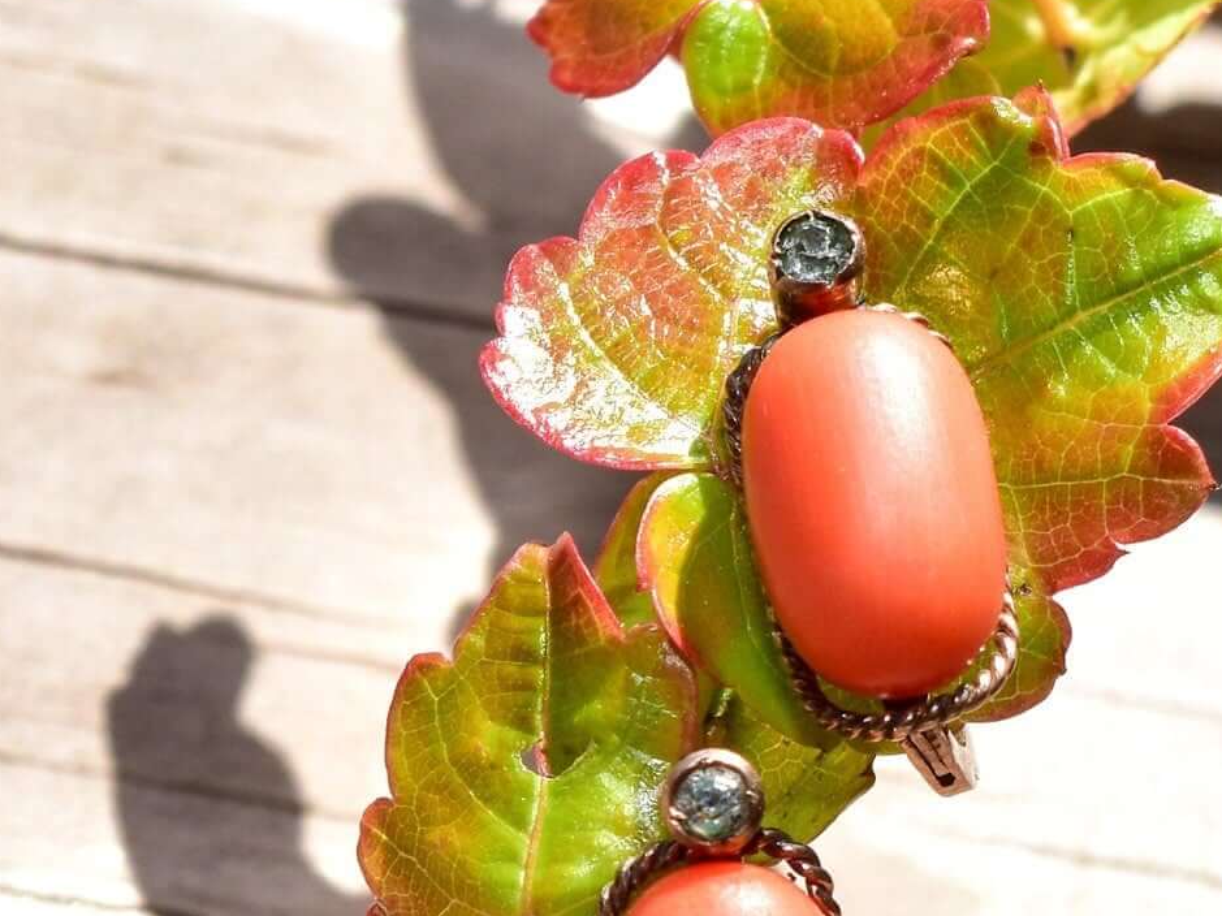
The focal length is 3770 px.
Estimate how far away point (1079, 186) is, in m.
0.132
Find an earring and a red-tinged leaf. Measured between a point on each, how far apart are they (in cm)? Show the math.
Earring: at (871, 508), depth ~ 12.7 cm
Red-tinged leaf: at (946, 253), depth ~ 13.4 cm
Offset across the image ~ 1.0 cm
Depth offset = 13.4 - 12.7 = 0.7 cm
Straight-line distance = sqrt(offset across the image**2 + depth offset**2) = sqrt(1.0**2 + 0.7**2) = 1.2 cm
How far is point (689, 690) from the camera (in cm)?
13.4
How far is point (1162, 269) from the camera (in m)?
0.132
